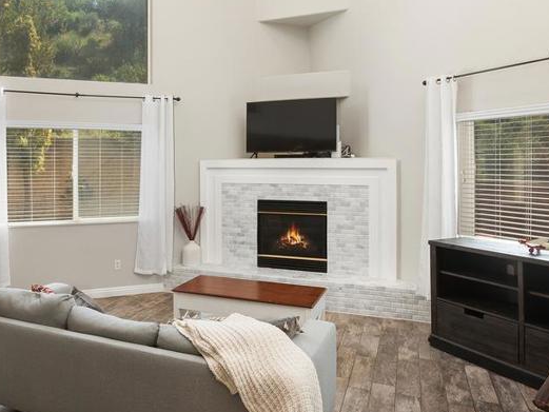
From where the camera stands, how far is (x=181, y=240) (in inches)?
232

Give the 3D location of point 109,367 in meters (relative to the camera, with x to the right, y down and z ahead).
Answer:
(-0.83, 0.80, 2.43)

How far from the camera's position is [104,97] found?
5.30m

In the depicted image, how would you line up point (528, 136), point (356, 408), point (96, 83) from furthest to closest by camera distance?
point (96, 83)
point (528, 136)
point (356, 408)

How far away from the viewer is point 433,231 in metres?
4.79

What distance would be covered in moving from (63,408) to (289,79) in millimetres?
4452

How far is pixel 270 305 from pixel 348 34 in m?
3.49

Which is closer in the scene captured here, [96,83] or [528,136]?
[528,136]

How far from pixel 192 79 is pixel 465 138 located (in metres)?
3.03

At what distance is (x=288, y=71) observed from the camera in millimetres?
6391

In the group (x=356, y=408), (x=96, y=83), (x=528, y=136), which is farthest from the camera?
(x=96, y=83)

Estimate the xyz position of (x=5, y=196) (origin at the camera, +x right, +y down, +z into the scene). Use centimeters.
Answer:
(-278, -9, 475)

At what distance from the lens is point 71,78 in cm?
525

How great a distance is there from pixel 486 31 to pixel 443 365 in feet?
9.06

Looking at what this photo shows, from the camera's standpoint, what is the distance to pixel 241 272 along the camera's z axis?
5.75 m

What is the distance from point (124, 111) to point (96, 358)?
11.9 ft

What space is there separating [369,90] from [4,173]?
13.2ft

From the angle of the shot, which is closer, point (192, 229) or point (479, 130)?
point (479, 130)

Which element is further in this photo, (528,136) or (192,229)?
(192,229)

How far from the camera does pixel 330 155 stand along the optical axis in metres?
5.70

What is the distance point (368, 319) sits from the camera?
5.15 metres

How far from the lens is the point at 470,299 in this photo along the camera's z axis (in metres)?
4.35

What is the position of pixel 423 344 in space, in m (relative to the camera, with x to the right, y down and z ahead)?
(1.20, 1.13, 4.52)
